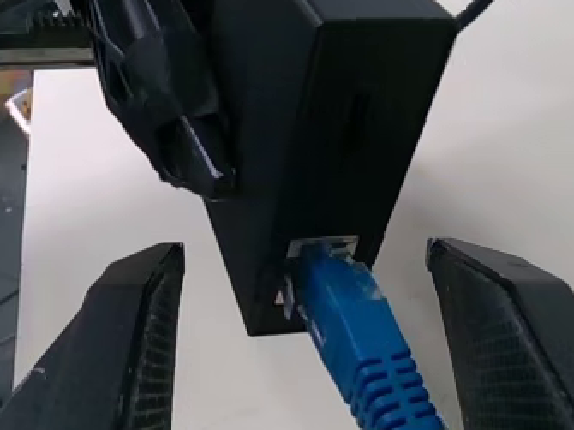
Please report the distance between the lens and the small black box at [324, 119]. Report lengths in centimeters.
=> 9.2 centimeters
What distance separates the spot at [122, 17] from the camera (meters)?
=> 0.136 meters
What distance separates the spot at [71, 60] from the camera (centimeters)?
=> 18.5 centimeters
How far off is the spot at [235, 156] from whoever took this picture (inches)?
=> 4.5 inches
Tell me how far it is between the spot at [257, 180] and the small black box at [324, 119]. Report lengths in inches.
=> 0.7 inches
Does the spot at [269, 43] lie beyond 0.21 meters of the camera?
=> no
